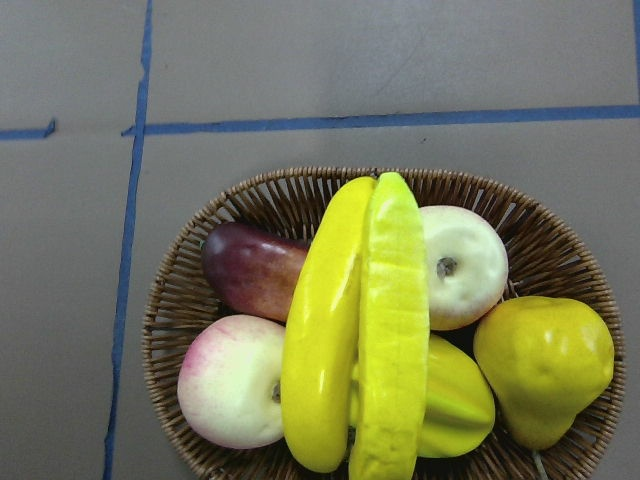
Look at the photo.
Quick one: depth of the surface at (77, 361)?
The surface at (77, 361) sits about 38.3 cm away.

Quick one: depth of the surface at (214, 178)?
The surface at (214, 178) sits about 38.5 cm away.

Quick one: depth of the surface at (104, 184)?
The surface at (104, 184) sits about 40.3 cm away.

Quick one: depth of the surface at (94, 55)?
The surface at (94, 55) sits about 42.4 cm away.

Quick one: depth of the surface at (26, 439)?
The surface at (26, 439) sits about 38.1 cm away.

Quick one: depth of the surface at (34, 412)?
The surface at (34, 412) sits about 38.3 cm away.

